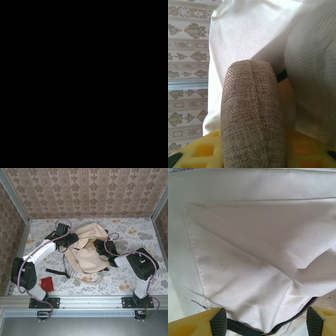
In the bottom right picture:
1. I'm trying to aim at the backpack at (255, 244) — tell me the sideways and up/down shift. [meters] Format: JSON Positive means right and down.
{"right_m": -0.011, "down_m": -0.019}
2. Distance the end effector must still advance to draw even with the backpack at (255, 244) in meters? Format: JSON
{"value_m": 0.075}
